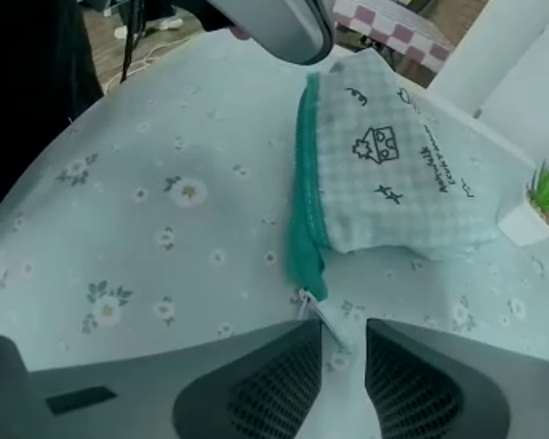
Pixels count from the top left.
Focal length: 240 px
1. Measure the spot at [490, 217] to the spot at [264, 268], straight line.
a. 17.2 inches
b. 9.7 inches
b. 9.7 inches
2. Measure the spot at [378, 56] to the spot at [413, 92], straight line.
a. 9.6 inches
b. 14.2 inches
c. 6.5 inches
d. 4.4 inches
a. 9.6 inches
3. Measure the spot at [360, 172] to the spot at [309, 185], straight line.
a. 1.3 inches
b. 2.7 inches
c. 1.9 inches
a. 1.3 inches
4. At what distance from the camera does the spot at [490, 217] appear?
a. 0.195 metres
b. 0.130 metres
a. 0.195 metres
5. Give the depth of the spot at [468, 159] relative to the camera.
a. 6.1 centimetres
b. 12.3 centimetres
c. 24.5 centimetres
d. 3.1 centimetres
c. 24.5 centimetres
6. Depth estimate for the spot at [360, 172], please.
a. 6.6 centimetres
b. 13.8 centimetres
b. 13.8 centimetres
